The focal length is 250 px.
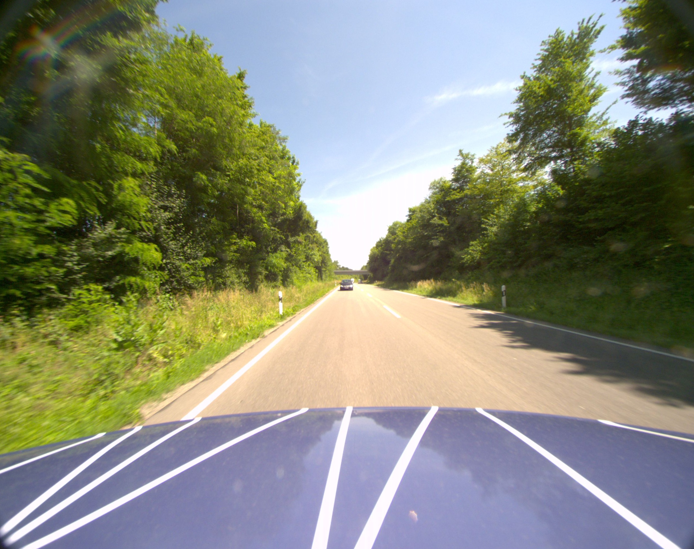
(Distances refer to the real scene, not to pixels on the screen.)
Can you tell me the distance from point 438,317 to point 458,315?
1.13 m

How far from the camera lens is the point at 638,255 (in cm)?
986

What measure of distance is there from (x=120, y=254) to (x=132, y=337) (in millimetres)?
3714

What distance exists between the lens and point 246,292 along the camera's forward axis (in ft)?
54.5

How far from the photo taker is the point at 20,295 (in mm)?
5166

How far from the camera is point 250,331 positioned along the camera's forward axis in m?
7.59

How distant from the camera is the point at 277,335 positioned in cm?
761

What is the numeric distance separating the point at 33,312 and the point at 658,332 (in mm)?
14542

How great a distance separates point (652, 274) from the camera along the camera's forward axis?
926cm

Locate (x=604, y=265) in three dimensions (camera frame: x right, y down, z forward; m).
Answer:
(11.44, -0.40, 11.11)

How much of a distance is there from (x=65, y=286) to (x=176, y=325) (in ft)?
7.93

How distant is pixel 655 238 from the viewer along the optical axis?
10436 millimetres

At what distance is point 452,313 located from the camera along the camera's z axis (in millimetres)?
10812

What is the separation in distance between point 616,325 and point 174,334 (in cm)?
1196

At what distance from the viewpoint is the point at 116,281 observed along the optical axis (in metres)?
7.34

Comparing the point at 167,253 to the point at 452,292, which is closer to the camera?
the point at 167,253

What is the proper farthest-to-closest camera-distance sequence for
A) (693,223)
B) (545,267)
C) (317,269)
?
(317,269) → (545,267) → (693,223)

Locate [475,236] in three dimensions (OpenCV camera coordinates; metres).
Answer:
(14.11, -4.17, 27.79)

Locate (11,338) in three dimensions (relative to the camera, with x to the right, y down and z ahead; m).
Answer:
(-6.31, 1.20, 4.79)

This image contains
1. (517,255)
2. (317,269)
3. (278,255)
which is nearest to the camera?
(517,255)

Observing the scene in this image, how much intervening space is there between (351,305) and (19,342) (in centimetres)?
1249

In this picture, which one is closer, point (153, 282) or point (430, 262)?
point (153, 282)

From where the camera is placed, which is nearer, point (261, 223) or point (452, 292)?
point (261, 223)
